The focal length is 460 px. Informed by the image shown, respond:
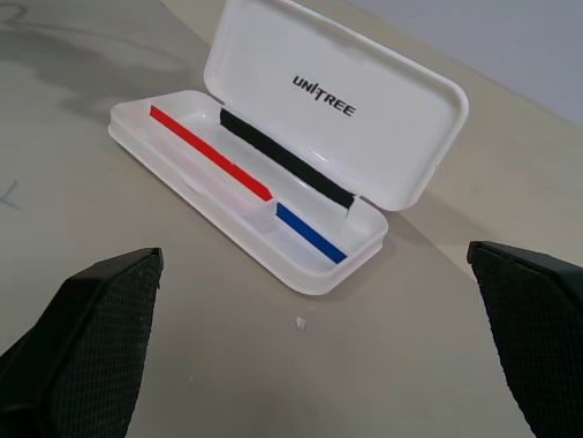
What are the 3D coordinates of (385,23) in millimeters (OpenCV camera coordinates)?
(162, -339, 795)

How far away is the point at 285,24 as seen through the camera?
321mm

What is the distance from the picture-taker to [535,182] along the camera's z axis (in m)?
0.44

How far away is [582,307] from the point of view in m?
0.07

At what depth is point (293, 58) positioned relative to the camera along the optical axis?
1.046ft

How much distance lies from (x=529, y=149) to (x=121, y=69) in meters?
0.42

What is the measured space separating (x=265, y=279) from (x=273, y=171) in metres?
0.10

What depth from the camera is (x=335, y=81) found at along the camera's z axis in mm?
296

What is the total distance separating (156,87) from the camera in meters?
0.40

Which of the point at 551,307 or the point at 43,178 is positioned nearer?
the point at 551,307

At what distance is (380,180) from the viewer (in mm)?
294

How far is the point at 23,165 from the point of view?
0.28 metres

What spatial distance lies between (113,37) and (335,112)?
28.4cm

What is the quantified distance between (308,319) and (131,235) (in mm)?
110

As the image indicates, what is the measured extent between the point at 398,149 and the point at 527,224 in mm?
172

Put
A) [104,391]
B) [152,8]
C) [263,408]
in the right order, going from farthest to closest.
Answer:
[152,8] → [263,408] → [104,391]

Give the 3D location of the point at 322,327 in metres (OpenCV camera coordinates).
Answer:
(0.015, 0.055, 0.233)

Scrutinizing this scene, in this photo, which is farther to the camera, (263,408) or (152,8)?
(152,8)

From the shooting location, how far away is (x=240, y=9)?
1.121 feet

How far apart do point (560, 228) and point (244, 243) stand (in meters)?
0.28

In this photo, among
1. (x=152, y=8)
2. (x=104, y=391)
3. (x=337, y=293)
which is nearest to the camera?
(x=104, y=391)

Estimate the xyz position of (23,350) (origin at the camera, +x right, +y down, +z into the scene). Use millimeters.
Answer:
(-36, 18, 61)

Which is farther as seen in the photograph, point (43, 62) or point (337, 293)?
point (43, 62)
